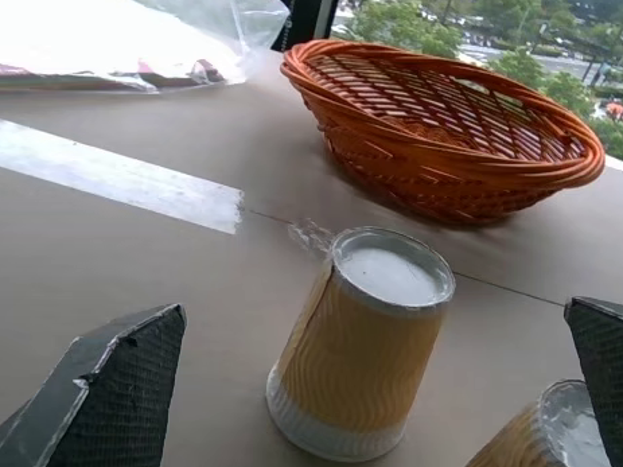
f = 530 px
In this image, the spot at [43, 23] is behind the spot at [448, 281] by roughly 0.30 m.
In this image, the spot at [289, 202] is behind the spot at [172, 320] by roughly 0.27 m.
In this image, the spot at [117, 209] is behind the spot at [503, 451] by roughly 0.16 m.
